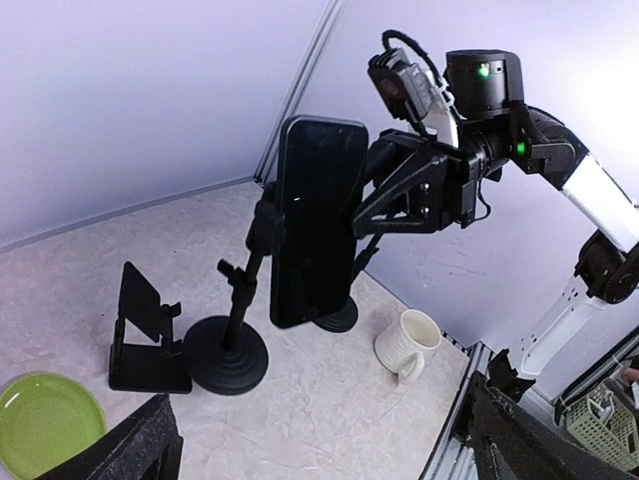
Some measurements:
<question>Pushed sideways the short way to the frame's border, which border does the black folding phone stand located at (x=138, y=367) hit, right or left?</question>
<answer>left</answer>
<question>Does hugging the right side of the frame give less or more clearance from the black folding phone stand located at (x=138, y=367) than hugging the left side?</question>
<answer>more</answer>
